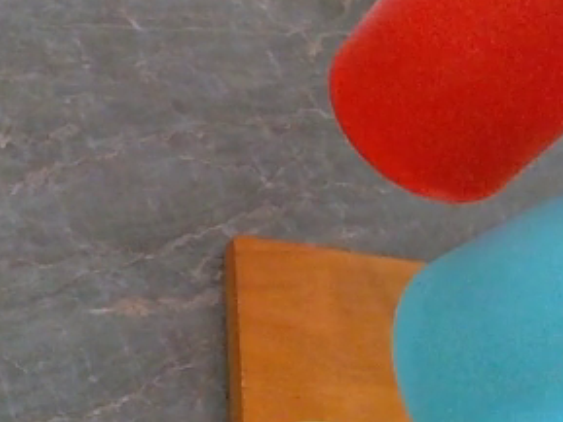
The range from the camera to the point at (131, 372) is 39.6 centimetres.
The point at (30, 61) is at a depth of 46.3 centimetres.
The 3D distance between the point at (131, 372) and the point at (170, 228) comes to 9.1 centimetres.
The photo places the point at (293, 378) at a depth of 41.2 centimetres.
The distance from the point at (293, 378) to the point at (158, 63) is 22.7 centimetres.
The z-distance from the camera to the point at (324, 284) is 44.8 centimetres.
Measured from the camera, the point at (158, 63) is 50.6 centimetres away.
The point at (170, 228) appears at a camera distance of 44.7 centimetres.
